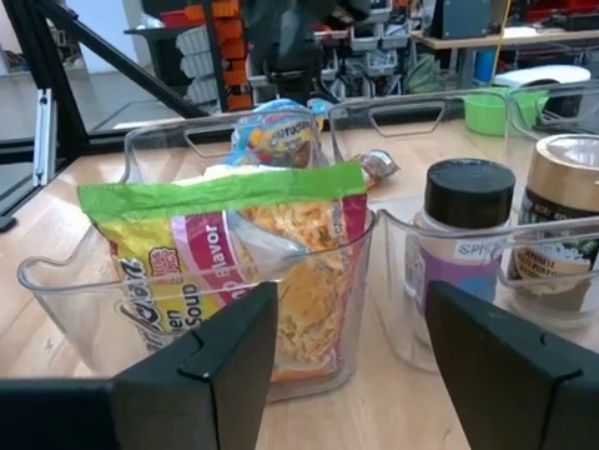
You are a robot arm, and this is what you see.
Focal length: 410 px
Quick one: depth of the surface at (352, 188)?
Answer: 171 millimetres.
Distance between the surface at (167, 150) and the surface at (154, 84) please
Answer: 102 millimetres.
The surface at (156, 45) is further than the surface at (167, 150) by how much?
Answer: 2847 millimetres.
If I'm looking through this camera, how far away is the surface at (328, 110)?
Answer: 638 millimetres.
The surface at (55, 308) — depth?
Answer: 180 millimetres.
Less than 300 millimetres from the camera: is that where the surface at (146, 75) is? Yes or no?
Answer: No.
